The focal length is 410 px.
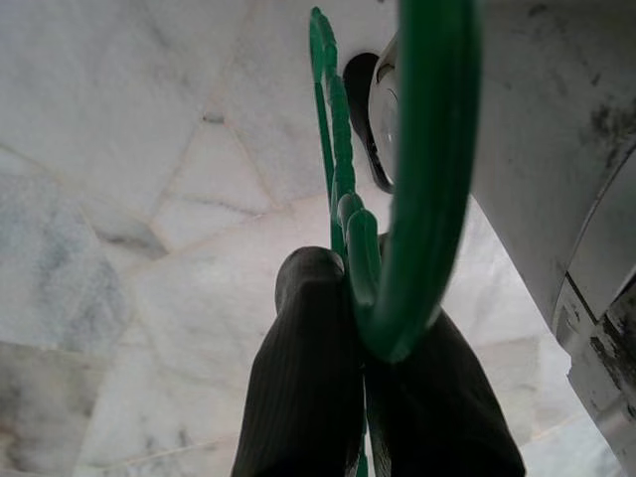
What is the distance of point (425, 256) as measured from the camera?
2.72 inches

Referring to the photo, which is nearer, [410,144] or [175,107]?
[410,144]

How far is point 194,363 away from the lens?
2.435 feet

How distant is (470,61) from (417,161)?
0.017 m

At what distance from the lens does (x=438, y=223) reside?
0.220 feet

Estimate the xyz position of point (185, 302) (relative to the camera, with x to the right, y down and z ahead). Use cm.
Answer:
(-23.5, 11.1, 69.9)

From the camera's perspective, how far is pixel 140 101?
579mm

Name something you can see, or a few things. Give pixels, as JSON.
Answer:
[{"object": "green hanger", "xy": [427, 149]}]

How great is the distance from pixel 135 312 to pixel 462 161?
2.453 feet

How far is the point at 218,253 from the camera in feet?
2.170

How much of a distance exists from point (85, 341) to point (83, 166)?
0.327 m

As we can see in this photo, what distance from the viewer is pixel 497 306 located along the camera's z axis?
686 mm

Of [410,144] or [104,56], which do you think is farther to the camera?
[104,56]

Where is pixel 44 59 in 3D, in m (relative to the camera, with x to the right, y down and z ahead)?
(-0.390, -0.253, 0.567)

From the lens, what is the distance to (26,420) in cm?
81.1

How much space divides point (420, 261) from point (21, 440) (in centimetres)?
107.3

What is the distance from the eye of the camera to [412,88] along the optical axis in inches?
2.58

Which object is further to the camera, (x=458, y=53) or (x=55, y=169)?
(x=55, y=169)
